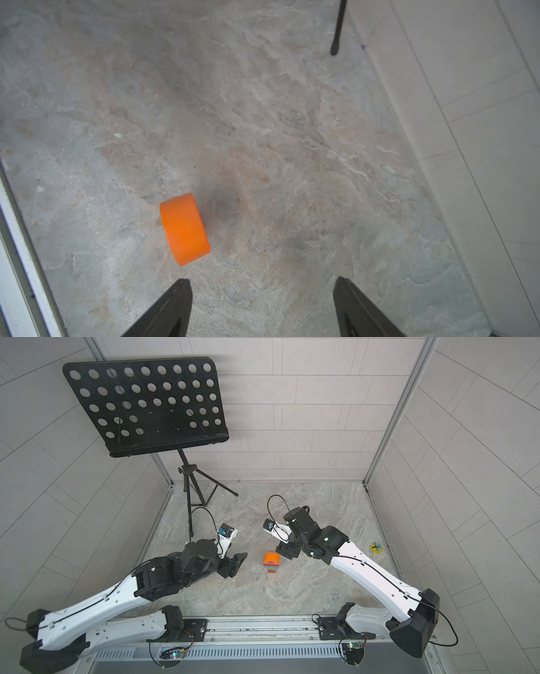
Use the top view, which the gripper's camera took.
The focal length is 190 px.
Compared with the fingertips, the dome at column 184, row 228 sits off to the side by 0.076m left.
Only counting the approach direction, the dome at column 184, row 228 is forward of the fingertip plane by 0.080m.
